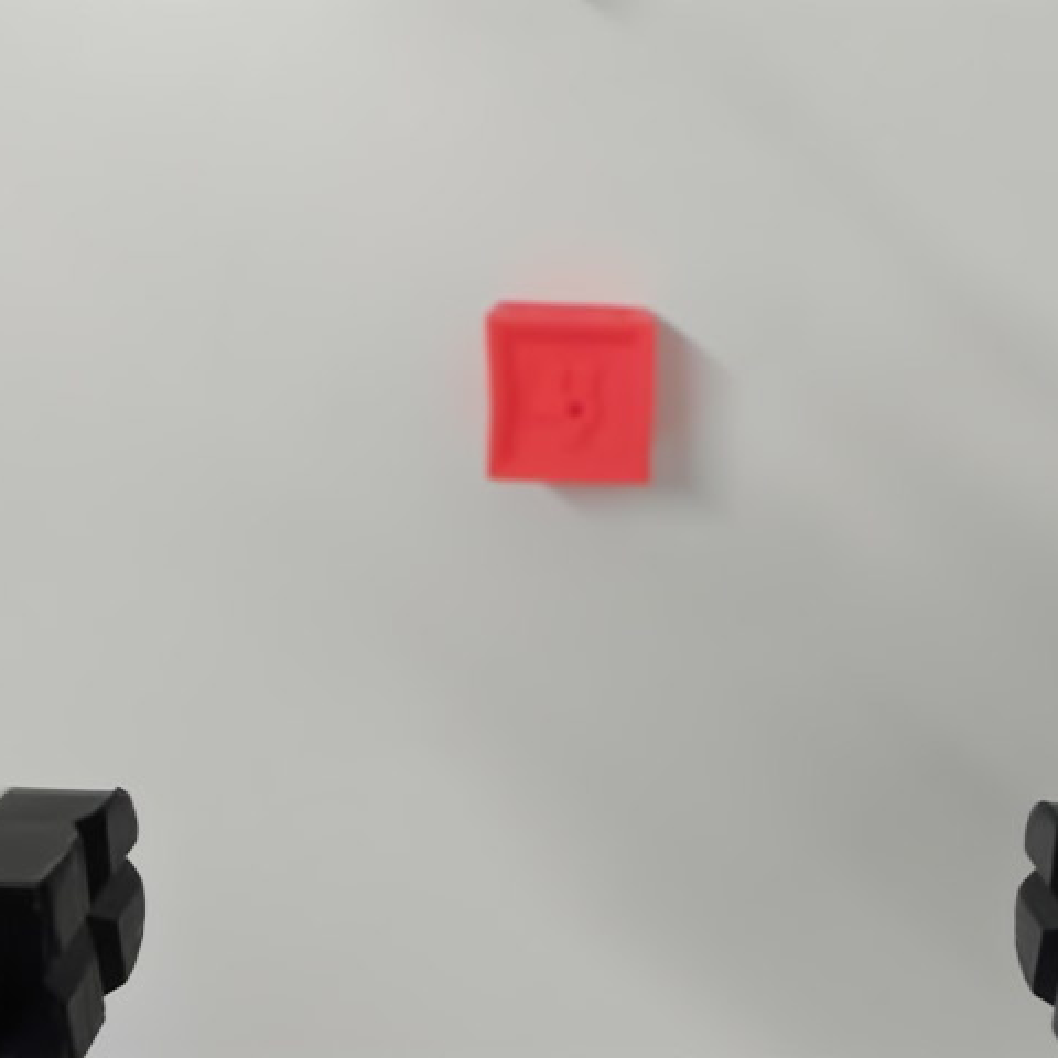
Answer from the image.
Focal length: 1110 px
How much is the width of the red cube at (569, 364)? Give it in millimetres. approx. 52 mm
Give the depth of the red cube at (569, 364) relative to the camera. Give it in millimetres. approx. 357 mm
